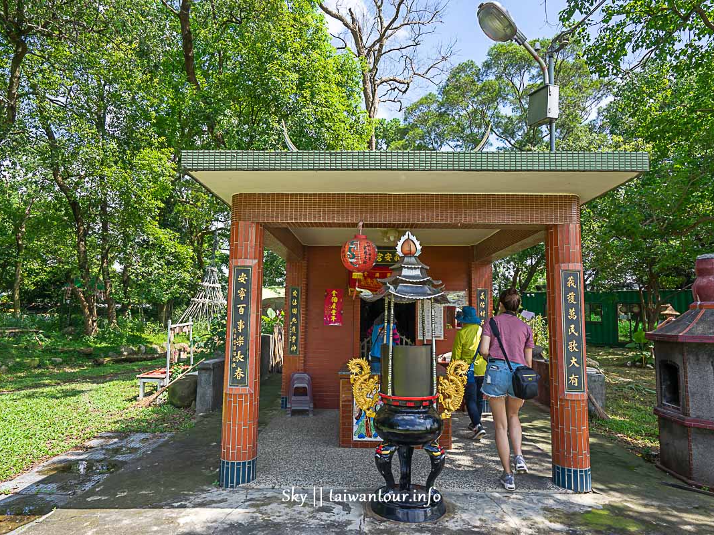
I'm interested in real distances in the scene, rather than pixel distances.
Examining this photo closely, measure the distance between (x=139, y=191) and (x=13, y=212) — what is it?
29.7 ft

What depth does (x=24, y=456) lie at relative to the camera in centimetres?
556

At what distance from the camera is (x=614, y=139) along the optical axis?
1478cm

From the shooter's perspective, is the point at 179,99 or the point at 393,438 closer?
the point at 393,438

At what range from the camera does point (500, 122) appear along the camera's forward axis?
20.6 m

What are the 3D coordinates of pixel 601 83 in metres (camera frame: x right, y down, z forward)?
(10.31, -7.76, 18.44)

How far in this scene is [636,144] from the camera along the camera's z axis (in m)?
13.6

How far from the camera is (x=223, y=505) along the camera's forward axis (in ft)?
13.3

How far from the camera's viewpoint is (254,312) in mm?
4730

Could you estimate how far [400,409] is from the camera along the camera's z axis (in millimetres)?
3963

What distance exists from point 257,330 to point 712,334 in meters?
4.70

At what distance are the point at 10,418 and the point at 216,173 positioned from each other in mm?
6223

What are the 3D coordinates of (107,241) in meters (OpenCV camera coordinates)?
(-8.49, -0.90, 15.09)

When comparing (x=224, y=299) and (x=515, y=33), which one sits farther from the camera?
(x=224, y=299)

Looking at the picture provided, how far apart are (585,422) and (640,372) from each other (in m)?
9.14

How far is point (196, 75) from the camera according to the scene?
1455 cm

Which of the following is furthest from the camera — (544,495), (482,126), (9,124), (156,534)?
(482,126)

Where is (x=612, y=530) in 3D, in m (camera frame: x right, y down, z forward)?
(2.10, 2.16, 3.60)

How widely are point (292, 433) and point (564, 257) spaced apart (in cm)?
443

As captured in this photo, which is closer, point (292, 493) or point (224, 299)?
point (292, 493)

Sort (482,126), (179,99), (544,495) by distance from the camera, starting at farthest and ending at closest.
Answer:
(482,126) > (179,99) > (544,495)

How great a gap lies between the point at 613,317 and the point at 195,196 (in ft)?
54.5

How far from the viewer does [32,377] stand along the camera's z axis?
461 inches
